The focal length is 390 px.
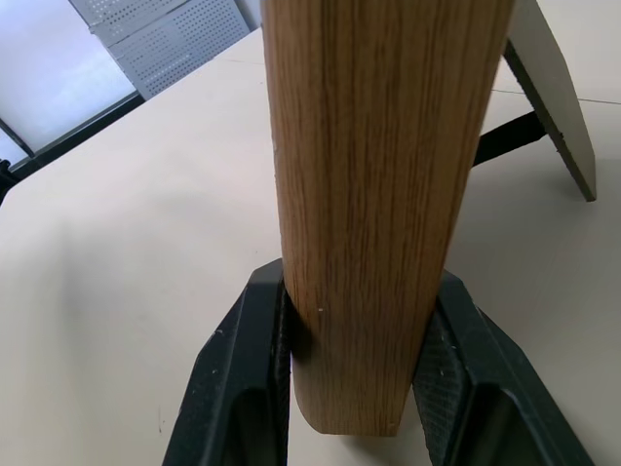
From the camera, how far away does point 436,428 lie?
6.8 cm

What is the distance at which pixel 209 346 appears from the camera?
62 mm

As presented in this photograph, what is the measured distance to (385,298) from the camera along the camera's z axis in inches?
2.61

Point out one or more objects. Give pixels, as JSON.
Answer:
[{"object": "fold-out stand", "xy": [545, 87]}]

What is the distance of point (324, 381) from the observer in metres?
0.081

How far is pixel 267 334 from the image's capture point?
0.060m

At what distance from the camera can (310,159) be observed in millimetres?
56

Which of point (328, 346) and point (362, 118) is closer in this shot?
point (362, 118)

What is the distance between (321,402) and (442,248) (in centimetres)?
4.9

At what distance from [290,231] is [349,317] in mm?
19

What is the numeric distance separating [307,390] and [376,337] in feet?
0.079

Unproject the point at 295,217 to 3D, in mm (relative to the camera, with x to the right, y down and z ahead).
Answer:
(-2, -2, 61)

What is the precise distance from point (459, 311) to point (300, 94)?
0.044 m

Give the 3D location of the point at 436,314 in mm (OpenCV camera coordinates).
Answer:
(22, 14, 67)

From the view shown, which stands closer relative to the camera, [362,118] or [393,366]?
[362,118]

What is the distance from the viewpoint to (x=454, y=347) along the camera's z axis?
6.1 centimetres

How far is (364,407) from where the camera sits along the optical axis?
88 millimetres
